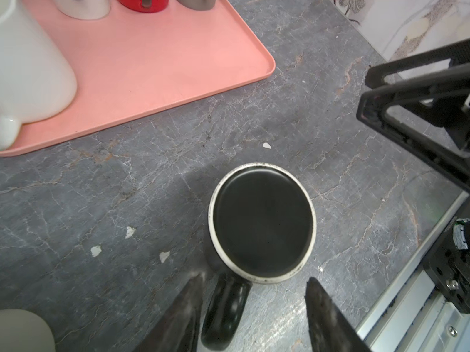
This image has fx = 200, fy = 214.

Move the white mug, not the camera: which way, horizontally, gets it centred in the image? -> right
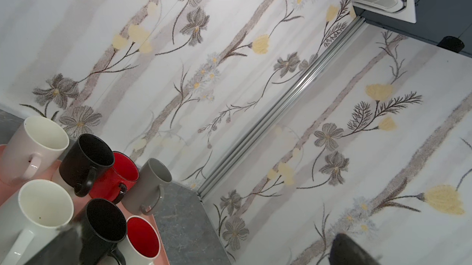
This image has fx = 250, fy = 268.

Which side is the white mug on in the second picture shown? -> left
